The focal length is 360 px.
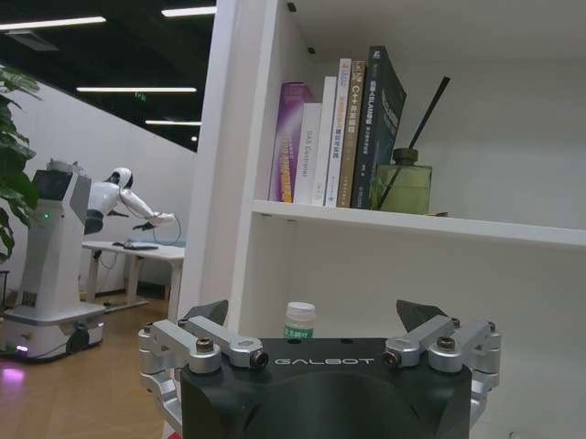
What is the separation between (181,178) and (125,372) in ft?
11.782

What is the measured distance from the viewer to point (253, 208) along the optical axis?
21.10 inches

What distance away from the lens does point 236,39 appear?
84.1cm

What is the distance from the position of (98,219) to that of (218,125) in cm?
232.6

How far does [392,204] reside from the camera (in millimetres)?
594

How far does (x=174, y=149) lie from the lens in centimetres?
527.0

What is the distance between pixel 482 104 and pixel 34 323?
2.705 meters

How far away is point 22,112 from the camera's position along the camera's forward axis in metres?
3.365

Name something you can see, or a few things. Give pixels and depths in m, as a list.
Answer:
- white-capped bottle (299,320): 0.495 m

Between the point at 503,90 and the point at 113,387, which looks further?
the point at 113,387

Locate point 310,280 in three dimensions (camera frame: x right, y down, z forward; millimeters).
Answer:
(36, 116, 750)

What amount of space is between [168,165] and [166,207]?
0.625 meters

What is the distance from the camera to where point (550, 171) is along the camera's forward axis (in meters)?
0.641

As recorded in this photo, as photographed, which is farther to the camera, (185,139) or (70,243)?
(185,139)

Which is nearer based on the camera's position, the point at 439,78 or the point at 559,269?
the point at 559,269

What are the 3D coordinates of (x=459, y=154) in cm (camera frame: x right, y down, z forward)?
(31.6, -13.5, 68.4)

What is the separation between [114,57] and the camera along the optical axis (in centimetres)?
645.7

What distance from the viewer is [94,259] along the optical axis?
3408 millimetres
